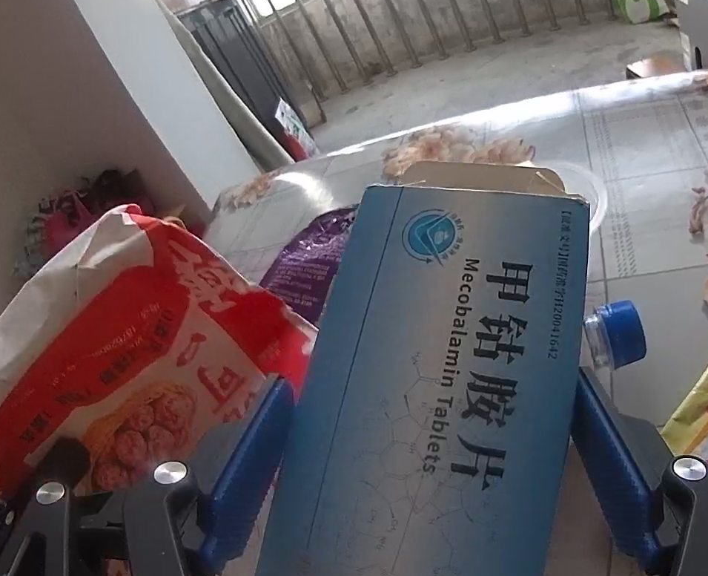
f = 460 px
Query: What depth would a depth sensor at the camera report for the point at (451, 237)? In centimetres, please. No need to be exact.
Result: about 13 cm
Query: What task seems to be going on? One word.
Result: Grasping
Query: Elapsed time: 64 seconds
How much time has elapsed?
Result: 64 seconds
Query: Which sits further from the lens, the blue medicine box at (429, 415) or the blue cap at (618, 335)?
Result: the blue cap
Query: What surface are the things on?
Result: They are on a table with a shiny, floral-patterned cover.
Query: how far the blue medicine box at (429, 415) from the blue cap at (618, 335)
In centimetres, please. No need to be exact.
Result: about 12 cm
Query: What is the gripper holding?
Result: It is holding a blue box of Mecobalamin Tablets.
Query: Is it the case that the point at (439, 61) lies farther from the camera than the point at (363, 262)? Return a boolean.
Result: true
